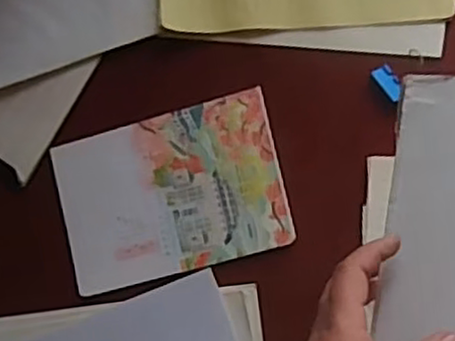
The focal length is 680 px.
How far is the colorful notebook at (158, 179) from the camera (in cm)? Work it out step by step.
Opposite edges: (63, 219), (279, 164)
Physical size ~ 19.7 cm
Size in the image = sqrt((279 - 63)**2 + (219 - 164)**2) = 223 px
Depth = focal length * physical size / size in the image = 680 * 19.7 / 223 = 60.1 cm
